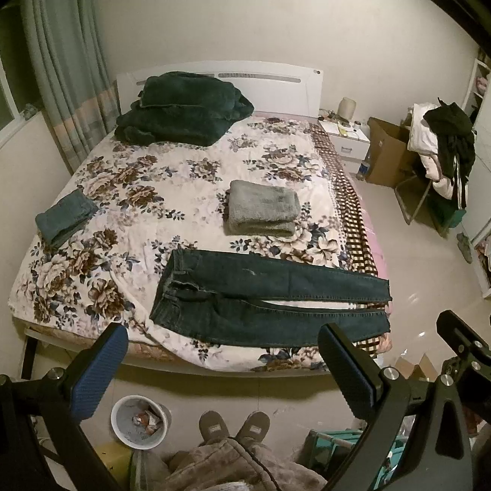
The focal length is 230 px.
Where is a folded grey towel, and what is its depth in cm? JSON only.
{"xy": [264, 208], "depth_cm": 92.8}
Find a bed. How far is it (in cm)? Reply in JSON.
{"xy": [77, 287], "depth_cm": 84.2}
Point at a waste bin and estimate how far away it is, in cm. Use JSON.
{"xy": [139, 421], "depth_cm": 86.9}
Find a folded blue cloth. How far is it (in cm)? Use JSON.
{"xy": [65, 219], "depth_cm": 95.6}
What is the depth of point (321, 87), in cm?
156.0
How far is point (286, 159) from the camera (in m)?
1.28
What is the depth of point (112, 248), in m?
0.94
